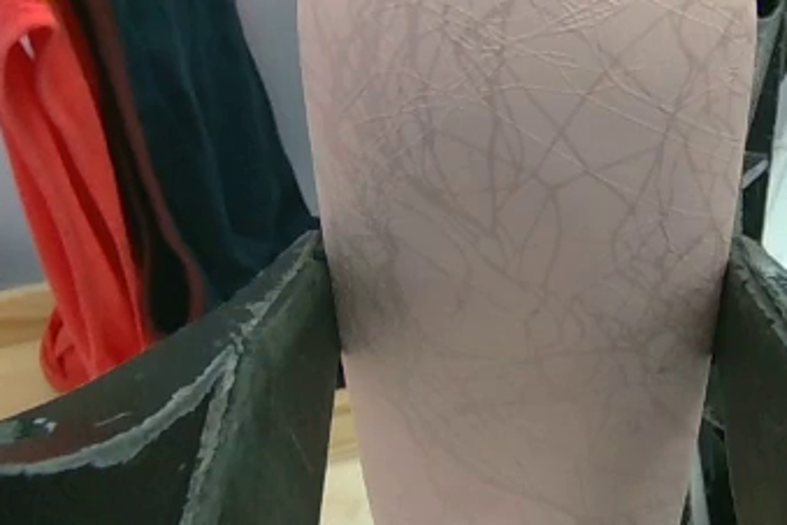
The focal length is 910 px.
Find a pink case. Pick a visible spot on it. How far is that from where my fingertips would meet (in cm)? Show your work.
Where the fingertips would meet: at (533, 260), depth ≈ 14.9 cm
Pink case: at (528, 166), depth ≈ 11.3 cm
Ahead = object depth - fingertip depth = 11.3 - 14.9 = -3.6 cm
Right of the fingertips ≈ -0.1 cm
Down from the fingertips ≈ -1.6 cm
Total distance = √(ahead² + right² + down²) = √((-3.6)² + (-0.1)² + (-1.6)²) = 3.9 cm
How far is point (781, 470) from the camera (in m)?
0.106
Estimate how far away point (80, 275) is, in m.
0.487
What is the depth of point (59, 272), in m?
0.496
